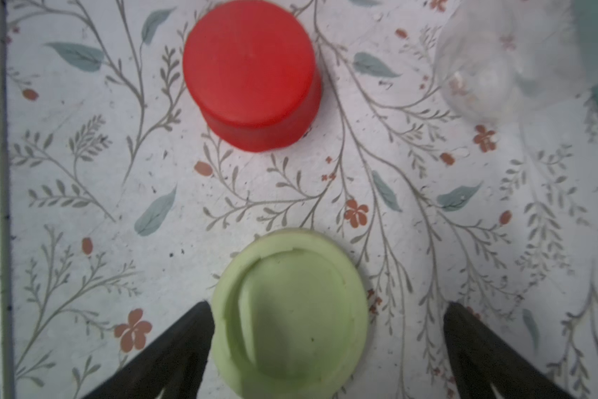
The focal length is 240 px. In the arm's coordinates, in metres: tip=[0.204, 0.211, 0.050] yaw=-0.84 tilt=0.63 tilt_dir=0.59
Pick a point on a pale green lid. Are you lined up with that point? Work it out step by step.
Pale green lid: at (292, 312)
Where the gripper would land if lowered straight down: (323, 291)
Error right in the picture ≈ -0.017 m
Error up in the picture ≈ -0.010 m
Picture right, in the arm's axes = (cos(yaw), sin(yaw)) = (cos(-0.84), sin(-0.84)) = (0.667, -0.745)
Picture up, in the arm's axes = (-sin(yaw), cos(yaw)) = (0.745, 0.667)
Move = error right * picture right + error up * picture up = -0.017 * (0.667, -0.745) + (-0.010) * (0.745, 0.667) = (-0.019, 0.006) m
Target = tip + move = (0.204, 0.211) + (-0.019, 0.006) = (0.185, 0.217) m
Distance to move = sqrt((-0.019)^2 + 0.006^2) = 0.01992 m
Lined up (within 0.02 m)? 0.01992 < 0.02, so yes
